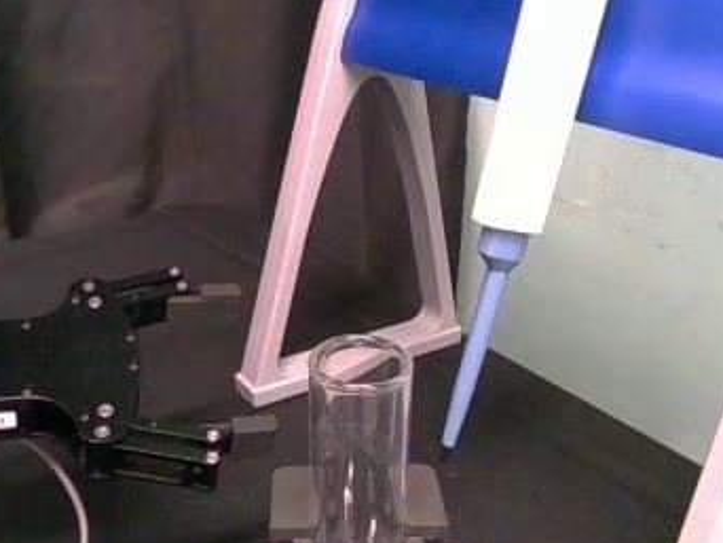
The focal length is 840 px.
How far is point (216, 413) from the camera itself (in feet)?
1.649

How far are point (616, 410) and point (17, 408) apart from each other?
714mm

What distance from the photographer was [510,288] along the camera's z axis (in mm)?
964

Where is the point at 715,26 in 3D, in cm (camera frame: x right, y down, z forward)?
(12.1, -8.5, 29.2)

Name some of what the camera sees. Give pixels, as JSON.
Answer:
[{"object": "test tube", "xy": [356, 455]}]

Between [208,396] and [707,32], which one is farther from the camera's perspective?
[208,396]

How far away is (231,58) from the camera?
78.8 centimetres

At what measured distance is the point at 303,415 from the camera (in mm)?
511

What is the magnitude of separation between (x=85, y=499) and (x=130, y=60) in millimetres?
453

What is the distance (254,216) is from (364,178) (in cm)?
16.0

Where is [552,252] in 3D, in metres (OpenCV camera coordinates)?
(0.202, -0.021, 0.908)

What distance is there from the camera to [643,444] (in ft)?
1.633

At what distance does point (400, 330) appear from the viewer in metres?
0.590

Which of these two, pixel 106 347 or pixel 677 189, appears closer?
pixel 106 347

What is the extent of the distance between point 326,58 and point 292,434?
21.8cm

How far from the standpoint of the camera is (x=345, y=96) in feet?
1.545

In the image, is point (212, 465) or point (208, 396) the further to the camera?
point (208, 396)

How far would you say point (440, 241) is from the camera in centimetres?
56.3
